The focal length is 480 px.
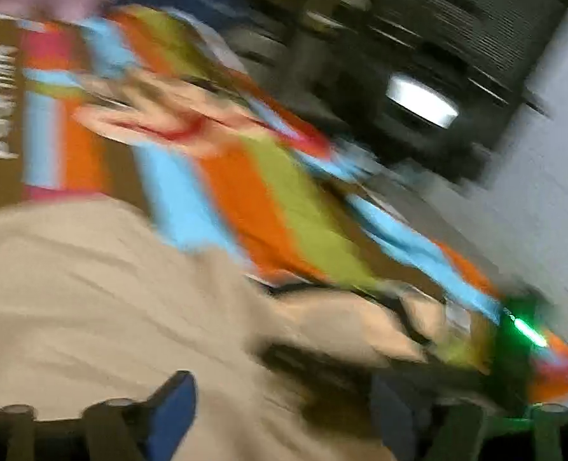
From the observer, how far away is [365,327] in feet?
1.480

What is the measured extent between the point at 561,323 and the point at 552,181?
0.638 meters

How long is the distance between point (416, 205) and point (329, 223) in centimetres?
171.1

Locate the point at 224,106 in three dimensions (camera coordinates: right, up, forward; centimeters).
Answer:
(-10.1, 21.5, 79.3)

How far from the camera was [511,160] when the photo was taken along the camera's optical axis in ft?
6.553

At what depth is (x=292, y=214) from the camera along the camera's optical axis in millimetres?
604

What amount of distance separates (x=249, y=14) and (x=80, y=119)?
801 mm

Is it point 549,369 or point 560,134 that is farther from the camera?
point 560,134

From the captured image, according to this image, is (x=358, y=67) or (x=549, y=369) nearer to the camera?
(x=549, y=369)

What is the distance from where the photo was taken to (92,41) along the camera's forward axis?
3.073 feet

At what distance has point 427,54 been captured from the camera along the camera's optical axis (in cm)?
98.8

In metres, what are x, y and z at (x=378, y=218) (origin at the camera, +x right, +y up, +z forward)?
(0.134, 0.018, 0.662)

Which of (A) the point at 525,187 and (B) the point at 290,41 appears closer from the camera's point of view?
(B) the point at 290,41

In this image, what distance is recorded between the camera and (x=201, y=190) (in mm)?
613

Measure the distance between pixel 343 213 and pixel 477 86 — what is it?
57.5cm

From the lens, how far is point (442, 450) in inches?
2.98

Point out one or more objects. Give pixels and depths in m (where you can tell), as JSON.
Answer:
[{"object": "striped cartoon bedspread", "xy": [228, 182], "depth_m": 0.629}, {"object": "green light", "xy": [525, 330]}, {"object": "beige garment", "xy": [88, 308]}, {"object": "black office chair", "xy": [463, 43], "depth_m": 0.958}]

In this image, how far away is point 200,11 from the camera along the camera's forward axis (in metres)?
1.224
